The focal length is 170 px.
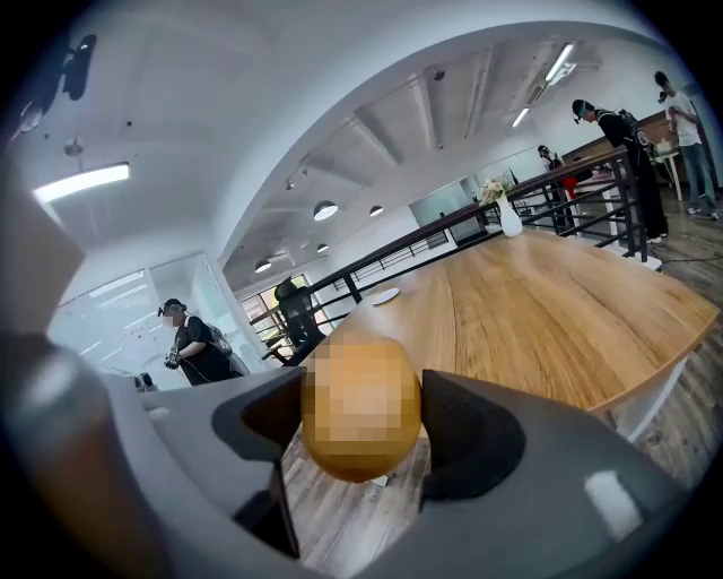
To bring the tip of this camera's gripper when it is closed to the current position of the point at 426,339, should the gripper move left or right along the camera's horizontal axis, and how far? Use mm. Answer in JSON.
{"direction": "right", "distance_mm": 157}

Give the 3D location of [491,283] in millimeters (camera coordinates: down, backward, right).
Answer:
(-10, -442, 388)

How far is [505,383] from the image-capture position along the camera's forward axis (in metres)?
0.178

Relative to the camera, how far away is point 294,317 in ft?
5.271

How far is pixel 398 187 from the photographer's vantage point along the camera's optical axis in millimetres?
5600

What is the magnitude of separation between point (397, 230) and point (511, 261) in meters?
6.329

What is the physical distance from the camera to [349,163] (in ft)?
14.115

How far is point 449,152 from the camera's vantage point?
435.3cm

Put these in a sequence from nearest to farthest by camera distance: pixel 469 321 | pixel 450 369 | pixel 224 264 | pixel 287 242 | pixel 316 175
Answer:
pixel 450 369 < pixel 469 321 < pixel 224 264 < pixel 316 175 < pixel 287 242

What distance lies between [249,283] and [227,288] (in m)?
3.285

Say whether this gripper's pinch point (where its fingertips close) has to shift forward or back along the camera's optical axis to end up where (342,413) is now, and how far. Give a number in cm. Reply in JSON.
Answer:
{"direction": "back", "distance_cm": 3.7}

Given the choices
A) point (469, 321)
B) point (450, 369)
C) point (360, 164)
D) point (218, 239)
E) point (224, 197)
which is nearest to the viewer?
point (450, 369)

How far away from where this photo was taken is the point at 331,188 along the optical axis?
4.973 m

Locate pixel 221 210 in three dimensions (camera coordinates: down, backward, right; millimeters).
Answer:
(-1140, -2004, -2119)

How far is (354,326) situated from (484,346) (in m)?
0.510

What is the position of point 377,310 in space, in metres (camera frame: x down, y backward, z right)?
(0.105, -0.745, 0.065)

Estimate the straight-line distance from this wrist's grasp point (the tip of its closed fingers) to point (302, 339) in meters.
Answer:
1.672

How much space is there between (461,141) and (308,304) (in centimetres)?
648.8

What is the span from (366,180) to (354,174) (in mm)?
829

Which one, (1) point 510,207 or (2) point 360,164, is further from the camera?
(2) point 360,164

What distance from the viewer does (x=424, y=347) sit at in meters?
0.359

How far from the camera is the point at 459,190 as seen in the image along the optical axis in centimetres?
497.7

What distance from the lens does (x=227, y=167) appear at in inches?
66.02

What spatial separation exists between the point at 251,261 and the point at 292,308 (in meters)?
5.070

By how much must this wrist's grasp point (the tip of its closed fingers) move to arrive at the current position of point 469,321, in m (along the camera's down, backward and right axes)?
(0.028, -0.247, 0.253)

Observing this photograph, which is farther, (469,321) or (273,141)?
(273,141)

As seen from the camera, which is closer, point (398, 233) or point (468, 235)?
point (468, 235)
